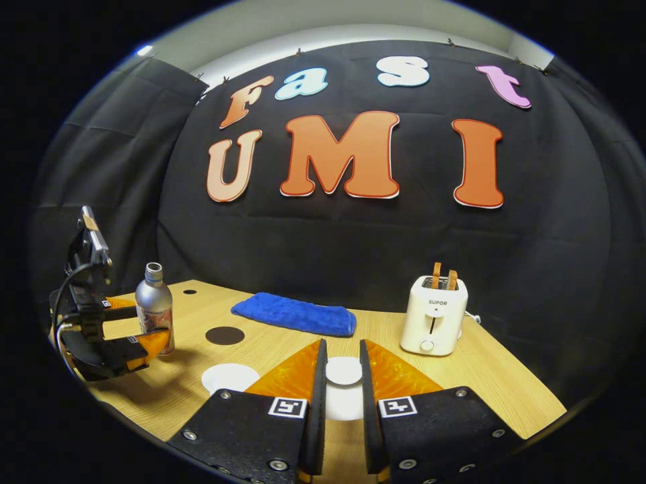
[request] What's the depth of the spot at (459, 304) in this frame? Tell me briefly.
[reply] I'd estimate 31.8cm.
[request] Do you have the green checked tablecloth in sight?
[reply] No
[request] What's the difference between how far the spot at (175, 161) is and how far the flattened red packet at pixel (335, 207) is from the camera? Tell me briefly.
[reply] I can't find the flattened red packet in this picture.
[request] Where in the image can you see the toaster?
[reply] (433, 326)
